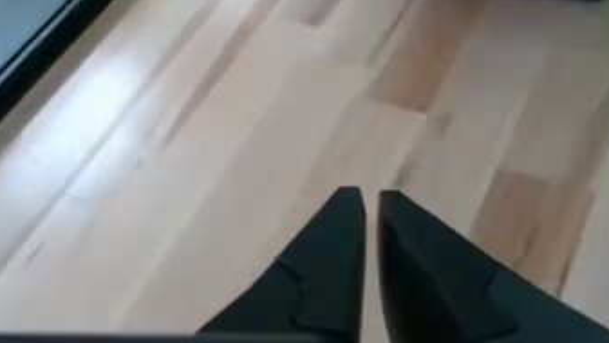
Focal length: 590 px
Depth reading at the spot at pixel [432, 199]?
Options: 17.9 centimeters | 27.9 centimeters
27.9 centimeters

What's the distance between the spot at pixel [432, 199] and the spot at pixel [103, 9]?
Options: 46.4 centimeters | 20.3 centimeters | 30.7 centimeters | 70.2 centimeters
30.7 centimeters

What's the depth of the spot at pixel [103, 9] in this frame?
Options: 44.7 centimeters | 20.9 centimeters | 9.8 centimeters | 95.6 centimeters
44.7 centimeters

